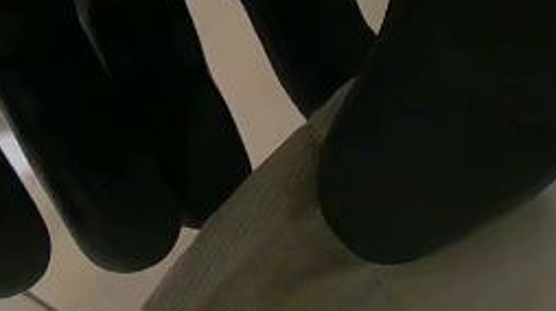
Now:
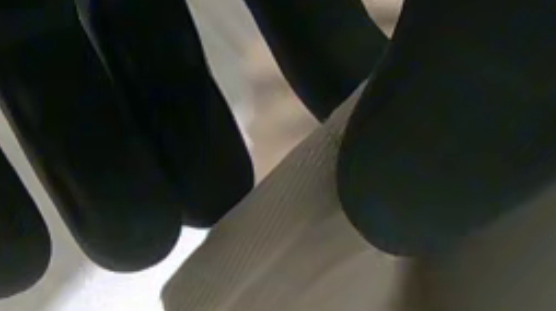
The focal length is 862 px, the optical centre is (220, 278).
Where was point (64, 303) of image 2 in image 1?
out of view
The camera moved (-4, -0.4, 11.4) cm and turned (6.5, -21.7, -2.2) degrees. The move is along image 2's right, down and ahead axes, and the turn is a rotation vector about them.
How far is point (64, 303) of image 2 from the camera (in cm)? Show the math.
Same point in image 1: out of view, so can't triangulate
Estimated depth ≈ 69.1 cm
